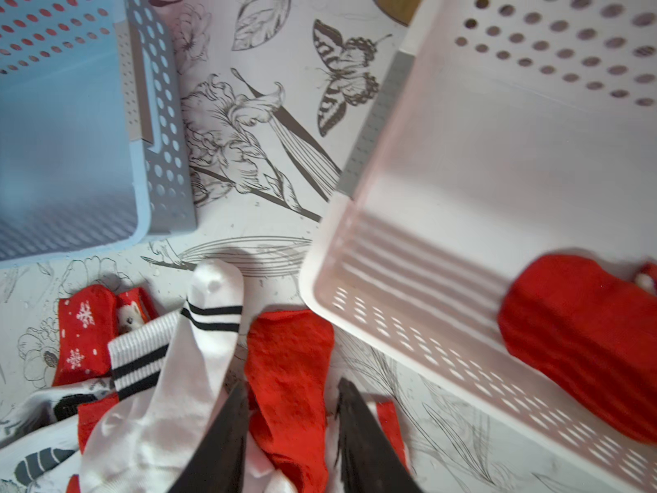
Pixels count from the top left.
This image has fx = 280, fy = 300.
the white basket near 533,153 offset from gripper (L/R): right by 17.9 centimetres
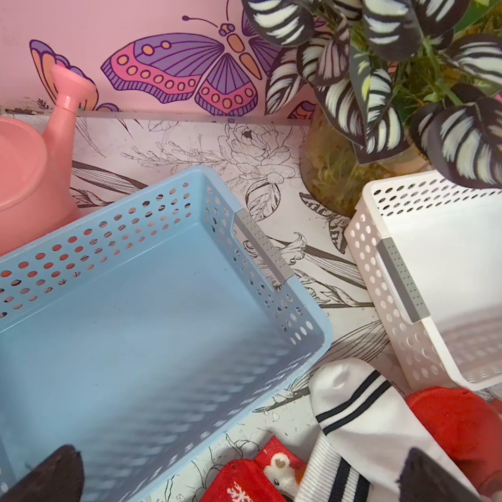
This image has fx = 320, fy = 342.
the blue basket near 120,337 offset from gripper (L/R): left by 12.5 centimetres
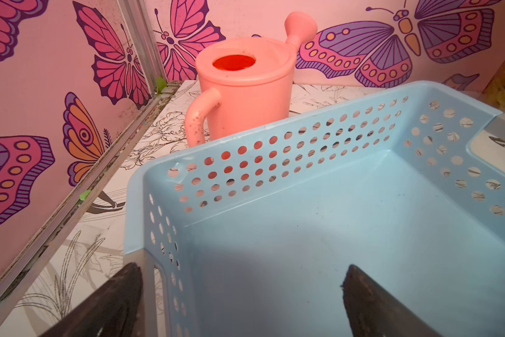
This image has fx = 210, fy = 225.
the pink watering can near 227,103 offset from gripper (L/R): left by 1.4 centimetres
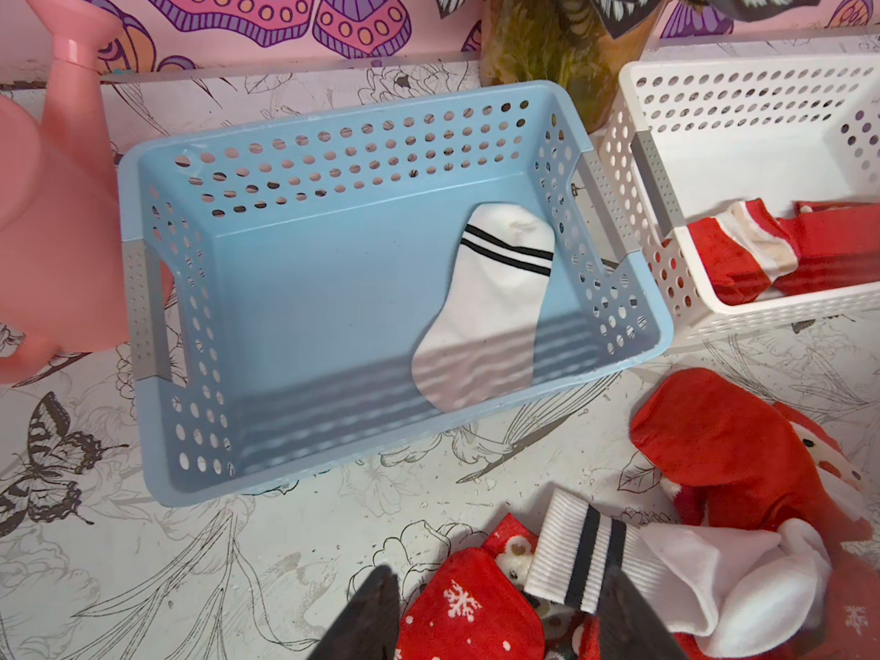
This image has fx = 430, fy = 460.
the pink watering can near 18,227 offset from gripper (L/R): left by 23.6 centimetres
